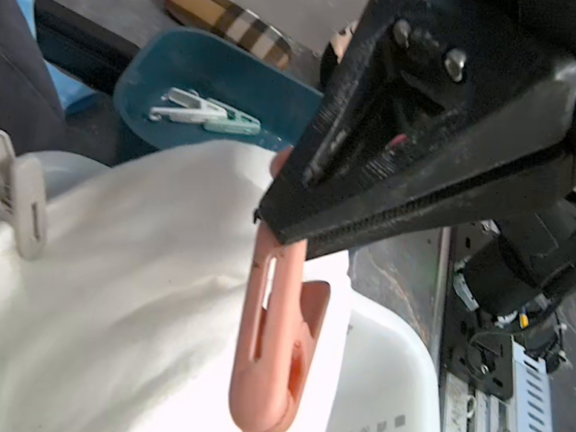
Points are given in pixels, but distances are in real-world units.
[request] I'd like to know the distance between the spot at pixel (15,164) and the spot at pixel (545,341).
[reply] About 50.6 cm.
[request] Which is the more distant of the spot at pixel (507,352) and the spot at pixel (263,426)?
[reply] The spot at pixel (507,352).
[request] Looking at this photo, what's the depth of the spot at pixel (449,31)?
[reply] The spot at pixel (449,31) sits about 12.8 cm away.
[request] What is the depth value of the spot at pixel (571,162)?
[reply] It's roughly 13.1 cm from the lens.
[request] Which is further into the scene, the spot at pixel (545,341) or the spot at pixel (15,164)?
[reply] The spot at pixel (545,341) is the more distant one.
